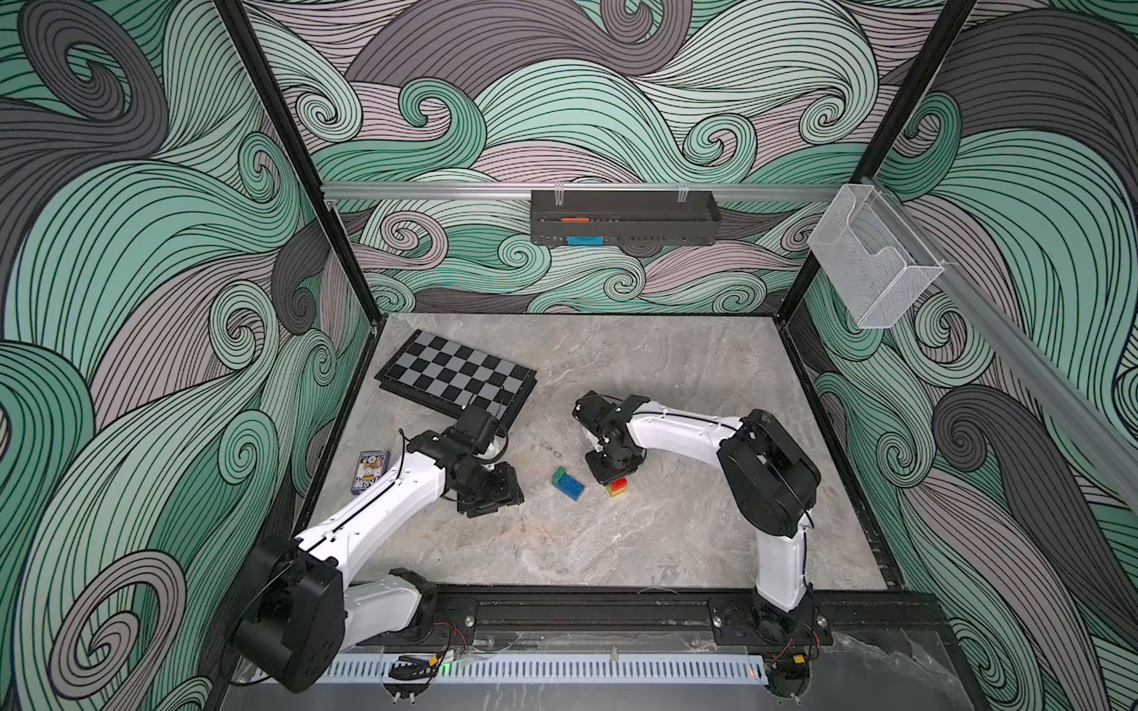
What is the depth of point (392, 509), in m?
0.50
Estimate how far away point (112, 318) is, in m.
0.54
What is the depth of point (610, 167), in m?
0.95
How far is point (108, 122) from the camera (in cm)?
55.1
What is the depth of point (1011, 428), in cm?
65.1
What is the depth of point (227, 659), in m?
0.72
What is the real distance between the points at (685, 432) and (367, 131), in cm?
86.0
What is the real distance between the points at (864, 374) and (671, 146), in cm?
65.7
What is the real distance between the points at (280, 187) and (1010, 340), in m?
1.28
